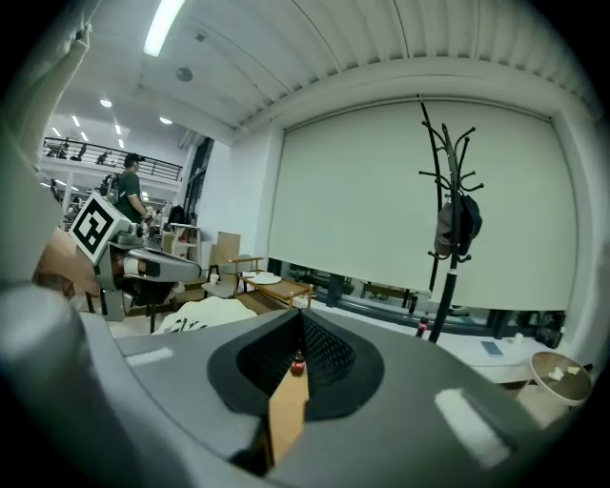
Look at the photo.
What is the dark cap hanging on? The black coat rack
Out of point (x=268, y=189) and point (x=361, y=121), which one is the farther away? point (x=268, y=189)
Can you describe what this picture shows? A wide-angle view from a gripper shows its dark textured jaws around a flat tan piece, with a room beyond containing a coat rack, a large pale blind, wooden furniture and a person standing at the left.
How much more distant from the viewpoint is point (x=409, y=236) than the small red bottle at (x=297, y=362) in metres? 0.50
From where the camera is, is point (x=261, y=243) the more distant one compared to point (x=385, y=315)? Answer yes or no. Yes.
Guess how far point (x=309, y=170) is from the lens. I need it in metres. 1.55
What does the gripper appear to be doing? Holding a flat tan piece
